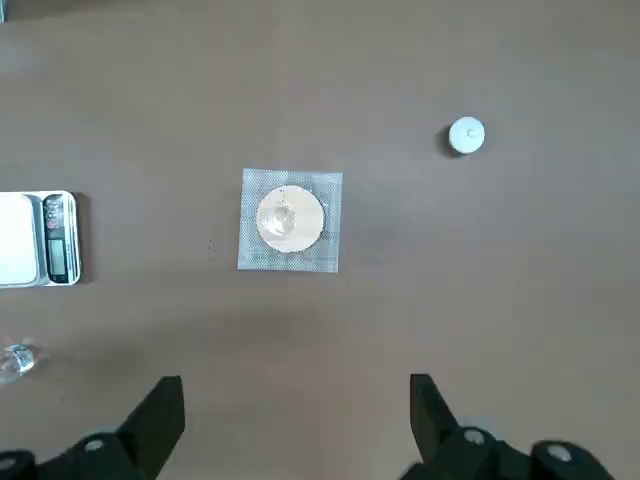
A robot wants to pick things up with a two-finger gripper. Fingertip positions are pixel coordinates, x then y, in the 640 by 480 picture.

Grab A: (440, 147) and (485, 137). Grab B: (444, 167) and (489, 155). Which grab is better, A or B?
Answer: A

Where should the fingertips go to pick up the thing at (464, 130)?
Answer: [[450, 117], [474, 158]]

